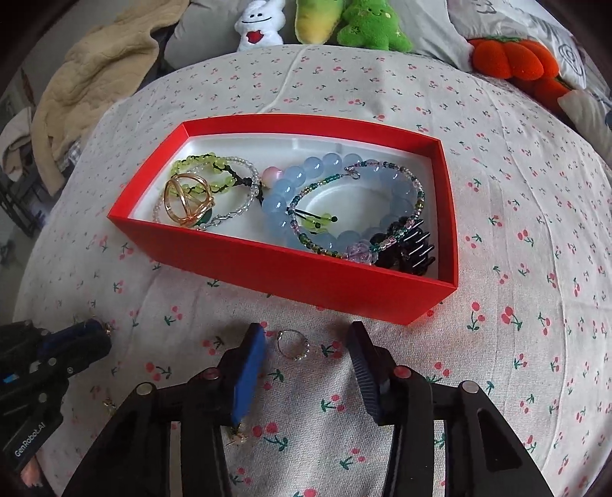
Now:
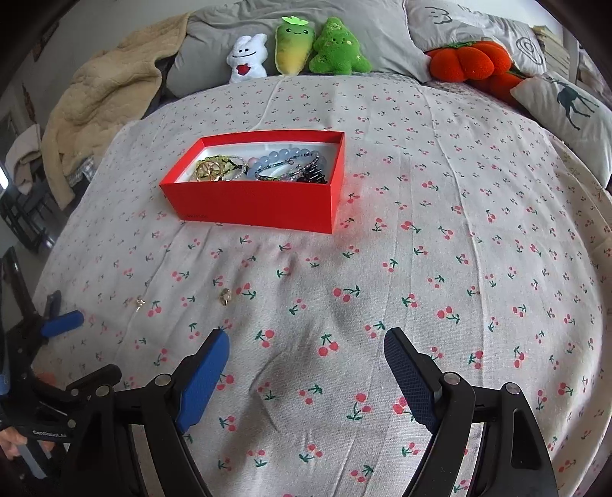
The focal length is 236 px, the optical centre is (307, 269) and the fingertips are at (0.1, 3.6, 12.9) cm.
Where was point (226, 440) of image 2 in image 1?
out of view
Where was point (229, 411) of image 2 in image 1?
out of view
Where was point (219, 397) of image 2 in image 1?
out of view
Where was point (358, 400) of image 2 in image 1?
out of view
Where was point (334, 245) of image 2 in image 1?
[413, 358]
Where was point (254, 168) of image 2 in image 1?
[277, 190]
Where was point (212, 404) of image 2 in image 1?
out of view
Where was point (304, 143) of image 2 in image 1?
[364, 146]
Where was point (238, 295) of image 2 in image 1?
[257, 439]
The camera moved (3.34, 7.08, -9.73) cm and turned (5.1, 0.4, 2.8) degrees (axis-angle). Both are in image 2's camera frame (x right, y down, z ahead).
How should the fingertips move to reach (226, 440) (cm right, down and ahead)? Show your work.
Same point in image 1: out of view, so can't triangulate
Depth ≈ 11.5 cm
Right of the camera ≈ -5.2 cm
Down from the camera ≈ 11.0 cm
Offset = (right, down, depth) − fingertips = (-5.2, 11.0, 11.5) − (0.1, 3.6, 12.9) = (-5.3, 7.4, -1.4) cm
Is that point where the fingertips would close? no
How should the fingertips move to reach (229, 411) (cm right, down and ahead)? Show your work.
Same point in image 1: out of view, so can't triangulate
Depth ≈ 12.8 cm
Right of the camera ≈ -5.1 cm
Down from the camera ≈ 9.3 cm
Offset = (right, down, depth) − fingertips = (-5.1, 9.3, 12.8) − (0.1, 3.6, 12.9) = (-5.2, 5.7, -0.1) cm
Is that point where the fingertips would close? no
